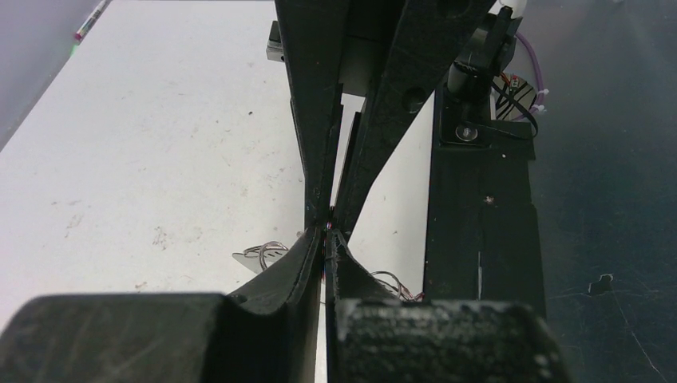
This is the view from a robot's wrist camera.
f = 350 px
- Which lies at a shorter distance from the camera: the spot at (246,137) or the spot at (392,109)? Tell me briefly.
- The spot at (392,109), by the look of it.
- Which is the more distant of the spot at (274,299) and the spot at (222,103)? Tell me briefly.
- It's the spot at (222,103).
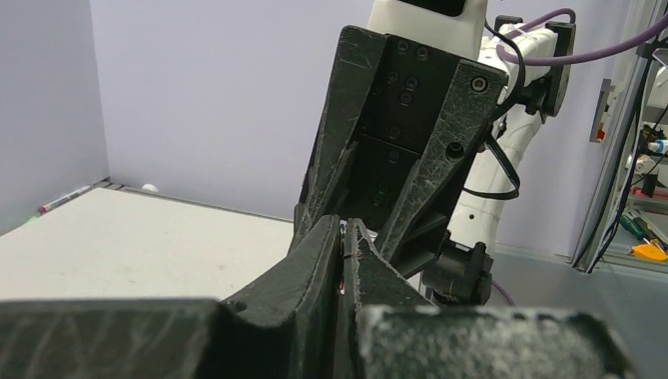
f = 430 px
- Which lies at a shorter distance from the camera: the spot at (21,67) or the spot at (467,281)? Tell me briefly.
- The spot at (467,281), by the look of it.
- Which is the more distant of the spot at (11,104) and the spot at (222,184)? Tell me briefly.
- It's the spot at (222,184).
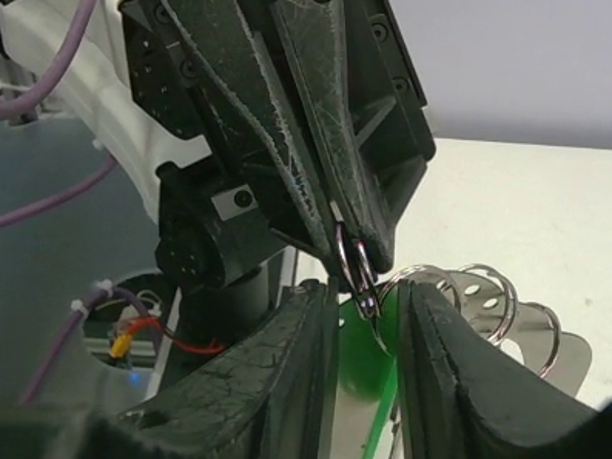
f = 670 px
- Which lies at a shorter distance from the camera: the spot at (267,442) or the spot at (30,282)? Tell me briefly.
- The spot at (267,442), by the look of it.
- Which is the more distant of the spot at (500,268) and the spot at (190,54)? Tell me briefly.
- It's the spot at (500,268).
